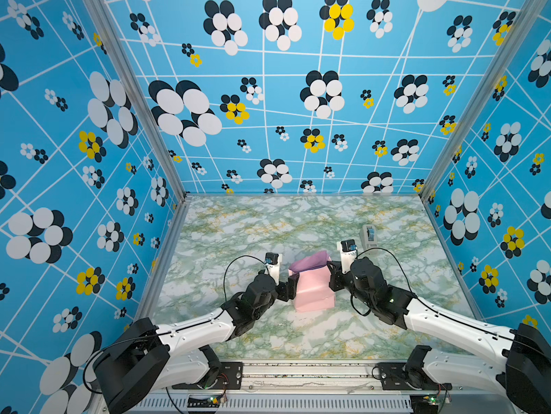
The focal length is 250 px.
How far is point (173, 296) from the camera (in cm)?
92.2
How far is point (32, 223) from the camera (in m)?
0.548
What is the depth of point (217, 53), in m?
0.806
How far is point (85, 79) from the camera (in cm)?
69.1
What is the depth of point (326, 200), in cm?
122.0
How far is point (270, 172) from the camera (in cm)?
117.5
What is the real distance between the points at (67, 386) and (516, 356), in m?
0.980
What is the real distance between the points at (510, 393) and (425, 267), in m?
0.570
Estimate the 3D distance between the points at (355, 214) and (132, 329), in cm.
94.4
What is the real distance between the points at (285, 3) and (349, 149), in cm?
55.7
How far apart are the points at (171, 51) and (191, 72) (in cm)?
7.7
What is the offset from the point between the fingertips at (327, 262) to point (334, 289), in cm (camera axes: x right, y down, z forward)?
0.4, 5.9, -9.5
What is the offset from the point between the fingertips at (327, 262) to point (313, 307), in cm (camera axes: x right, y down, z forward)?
-3.8, 16.4, 5.5
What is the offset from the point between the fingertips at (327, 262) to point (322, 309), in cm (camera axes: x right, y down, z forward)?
-0.7, 17.3, 6.2
